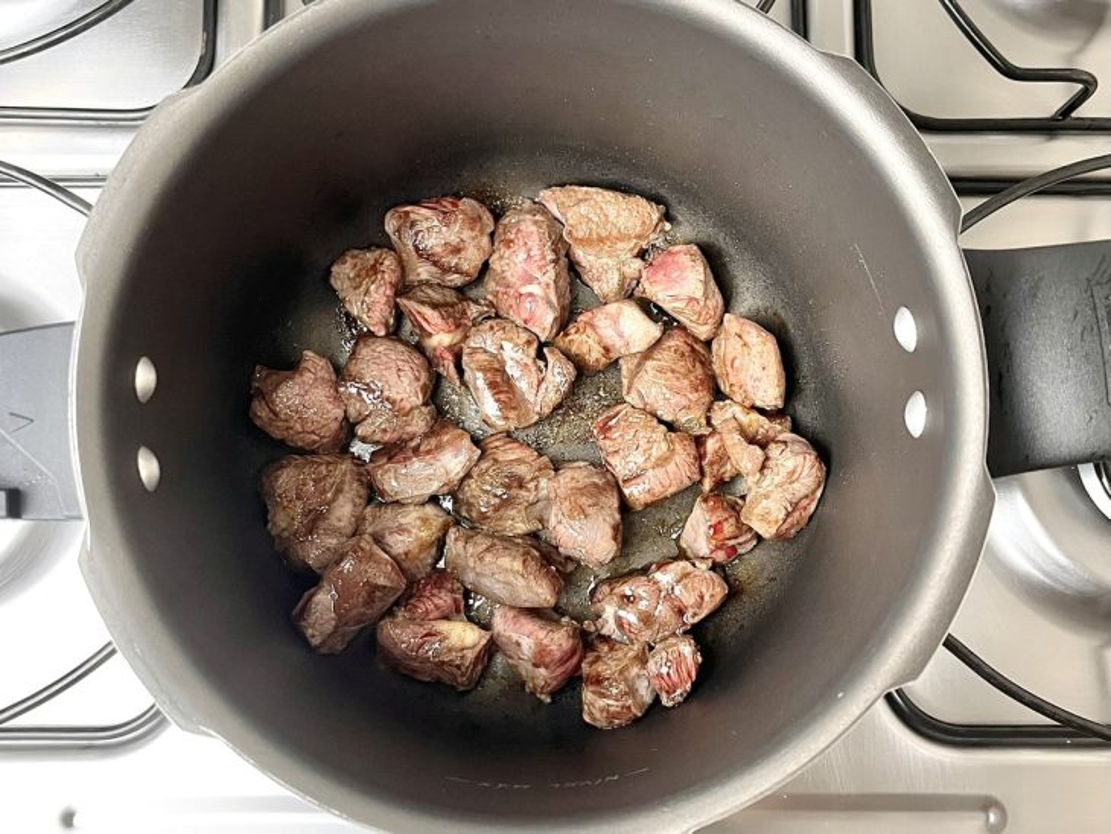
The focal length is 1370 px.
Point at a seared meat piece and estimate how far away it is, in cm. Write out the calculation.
Pixel: (530, 271)
Opposite edges: (522, 206), (541, 340)
Size in the image = √((541 − 522)² + (340 − 206)²) = 135 px
Physical size ≈ 4.6 cm
Depth = focal length × physical size / size in the image = 1370 × 4.6 / 135 = 46.7 cm
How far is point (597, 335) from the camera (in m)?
0.469
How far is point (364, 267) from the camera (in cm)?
46.0
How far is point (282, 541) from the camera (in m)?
0.448
